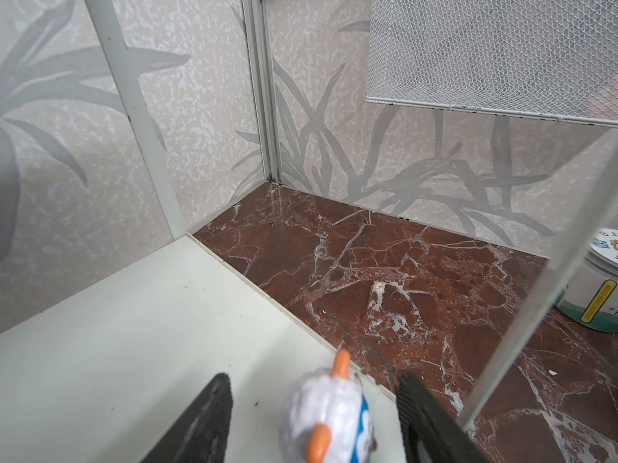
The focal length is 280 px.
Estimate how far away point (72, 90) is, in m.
0.336
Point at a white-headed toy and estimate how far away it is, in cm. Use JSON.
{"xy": [328, 444], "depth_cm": 7.2}
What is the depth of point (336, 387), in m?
0.083
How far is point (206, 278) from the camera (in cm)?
17.8
